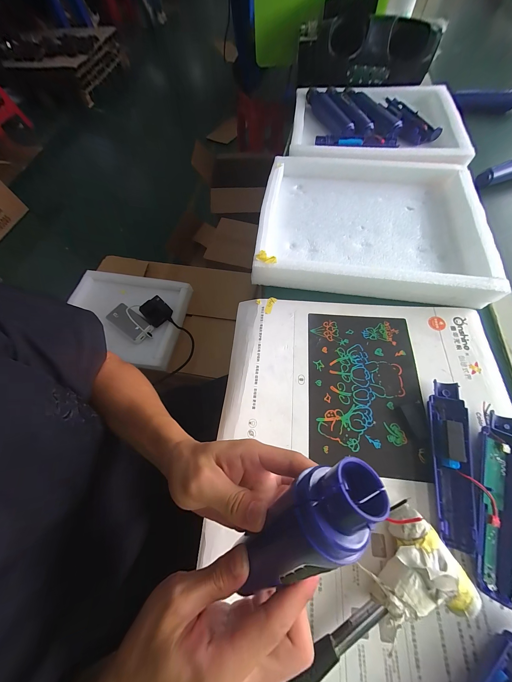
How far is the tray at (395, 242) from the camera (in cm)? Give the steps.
Edge pixels: (254, 255), (509, 283)
Real size ≈ 44.3 cm
Size in pixels = √((509 - 254)² + (283 - 255)²) = 257 px
Focal length ≈ 230 px
Distance = focal length · real size / size in pixels = 230 · 44.3 / 257 = 39.6 cm
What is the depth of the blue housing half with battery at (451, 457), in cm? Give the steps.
Edge pixels: (445, 383), (460, 551)
Real size ≈ 19.0 cm
Size in pixels = √((460 - 445)² + (551 - 383)²) = 169 px
Distance = focal length · real size / size in pixels = 230 · 19.0 / 169 = 25.9 cm
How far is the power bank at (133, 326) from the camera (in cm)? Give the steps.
Edge pixels: (115, 307), (151, 337)
Real size ≈ 13.8 cm
Size in pixels = √((151 - 115)² + (337 - 307)²) = 47 px
Distance = focal length · real size / size in pixels = 230 · 13.8 / 47 = 67.5 cm
